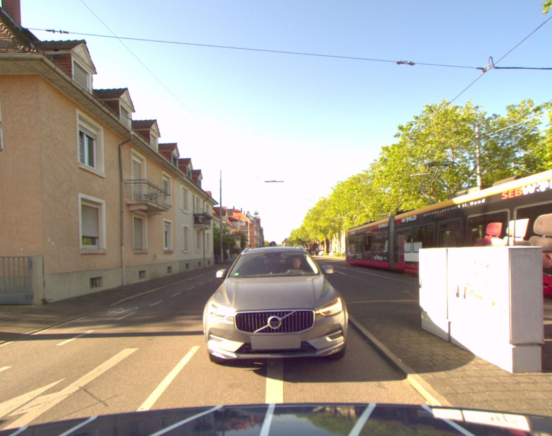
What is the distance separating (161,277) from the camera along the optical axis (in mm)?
18278

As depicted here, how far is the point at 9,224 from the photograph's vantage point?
30.1ft

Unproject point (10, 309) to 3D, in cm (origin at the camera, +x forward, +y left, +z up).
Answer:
(849, 793, -274)

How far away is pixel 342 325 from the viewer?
11.7 ft

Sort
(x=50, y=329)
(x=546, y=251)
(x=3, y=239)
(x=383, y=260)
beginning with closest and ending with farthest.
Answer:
1. (x=50, y=329)
2. (x=546, y=251)
3. (x=3, y=239)
4. (x=383, y=260)

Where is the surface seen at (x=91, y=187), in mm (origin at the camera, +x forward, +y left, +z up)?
(11941, 7324, 1144)

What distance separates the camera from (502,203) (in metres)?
8.90

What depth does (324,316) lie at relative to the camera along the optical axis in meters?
3.40

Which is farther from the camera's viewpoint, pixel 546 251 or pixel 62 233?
pixel 62 233

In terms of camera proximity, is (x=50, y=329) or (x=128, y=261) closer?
(x=50, y=329)

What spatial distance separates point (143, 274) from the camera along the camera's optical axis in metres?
16.1

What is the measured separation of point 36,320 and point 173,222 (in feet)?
46.1

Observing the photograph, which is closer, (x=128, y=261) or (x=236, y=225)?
(x=128, y=261)

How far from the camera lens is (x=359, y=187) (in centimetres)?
4268

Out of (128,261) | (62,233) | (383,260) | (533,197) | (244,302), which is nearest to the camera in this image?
(244,302)

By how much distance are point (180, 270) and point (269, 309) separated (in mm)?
20044

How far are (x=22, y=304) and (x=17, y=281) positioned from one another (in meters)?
0.78

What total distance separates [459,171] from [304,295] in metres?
34.8

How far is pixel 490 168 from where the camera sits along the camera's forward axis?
97.5 ft

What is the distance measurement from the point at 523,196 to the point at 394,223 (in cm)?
868

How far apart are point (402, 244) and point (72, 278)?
14826mm

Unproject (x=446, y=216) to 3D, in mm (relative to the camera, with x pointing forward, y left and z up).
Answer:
(11828, -6691, 15)

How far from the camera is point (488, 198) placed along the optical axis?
9534 millimetres
